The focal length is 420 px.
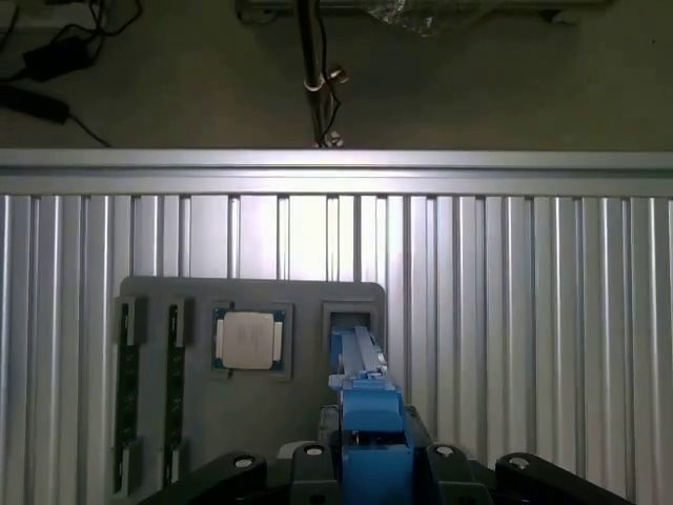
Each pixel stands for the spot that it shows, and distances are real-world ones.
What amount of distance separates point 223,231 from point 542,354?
0.273 m

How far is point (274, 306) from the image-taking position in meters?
0.314

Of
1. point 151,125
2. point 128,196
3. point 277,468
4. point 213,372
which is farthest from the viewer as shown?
point 151,125

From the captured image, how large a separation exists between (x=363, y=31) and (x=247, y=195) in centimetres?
104.0

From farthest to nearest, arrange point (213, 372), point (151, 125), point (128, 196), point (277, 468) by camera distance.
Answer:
point (151, 125), point (128, 196), point (213, 372), point (277, 468)

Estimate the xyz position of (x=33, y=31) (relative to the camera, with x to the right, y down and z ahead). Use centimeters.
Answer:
(-86.2, -64.5, 116.7)

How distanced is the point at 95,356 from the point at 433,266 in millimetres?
277

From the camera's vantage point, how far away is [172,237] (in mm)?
328

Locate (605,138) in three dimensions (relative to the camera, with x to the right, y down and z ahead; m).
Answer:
(0.775, -0.342, 1.178)

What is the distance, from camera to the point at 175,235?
32.8 centimetres

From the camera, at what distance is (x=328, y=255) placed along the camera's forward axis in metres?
0.330

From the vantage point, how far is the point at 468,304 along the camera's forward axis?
0.329 meters

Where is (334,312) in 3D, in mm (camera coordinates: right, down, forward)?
(-1, 40, 296)

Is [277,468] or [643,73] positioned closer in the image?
[277,468]

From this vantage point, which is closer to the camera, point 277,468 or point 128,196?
point 277,468

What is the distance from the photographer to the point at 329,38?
1.169 meters

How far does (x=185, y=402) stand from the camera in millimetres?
314

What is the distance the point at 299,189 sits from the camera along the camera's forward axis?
0.331m

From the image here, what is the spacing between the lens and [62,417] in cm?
32.0

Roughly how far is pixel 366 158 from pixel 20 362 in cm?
31.8

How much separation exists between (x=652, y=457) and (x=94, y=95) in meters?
1.398

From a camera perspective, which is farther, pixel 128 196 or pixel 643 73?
pixel 643 73

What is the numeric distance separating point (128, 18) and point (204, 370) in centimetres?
125.8
